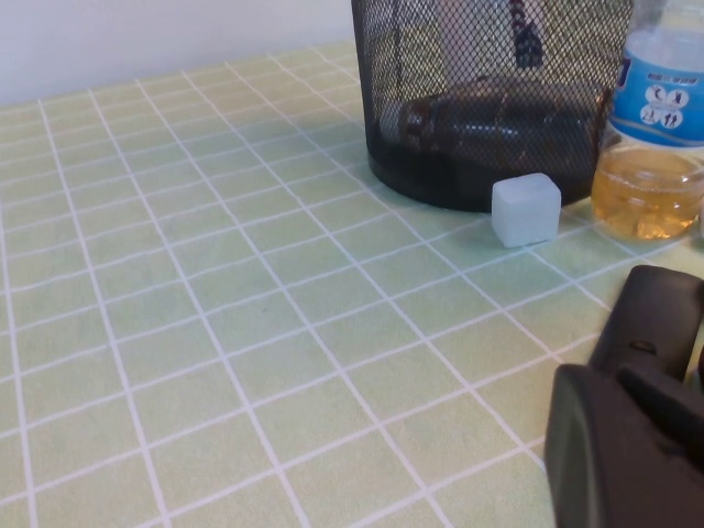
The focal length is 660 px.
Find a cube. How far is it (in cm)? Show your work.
Position in the image: (526, 209)
Endpoints: (492, 217), (561, 202)
Size in pixels = sqrt((561 - 492)^2 + (217 - 202)^2) = 71 px
Real size ≈ 3.9 cm
Depth = focal length * real size / size in pixels = 660 * 3.9 / 71 = 36.3 cm
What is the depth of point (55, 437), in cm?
30.2
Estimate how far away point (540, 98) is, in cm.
39.5
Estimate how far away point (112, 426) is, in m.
0.305
